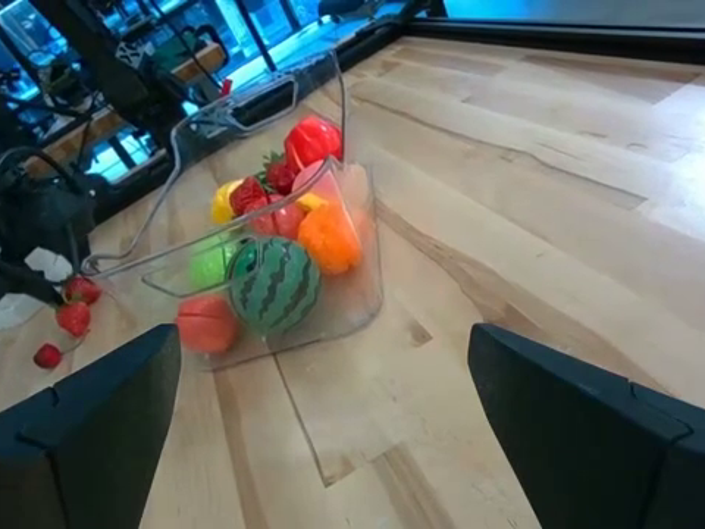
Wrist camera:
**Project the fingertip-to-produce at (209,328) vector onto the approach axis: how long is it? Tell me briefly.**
I'd say 18.6 cm.

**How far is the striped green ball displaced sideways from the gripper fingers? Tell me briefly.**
About 2.3 cm to the left, I think.

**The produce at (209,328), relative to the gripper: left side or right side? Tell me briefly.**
Left, no doubt.

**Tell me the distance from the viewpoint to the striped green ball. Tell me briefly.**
About 28.8 cm.

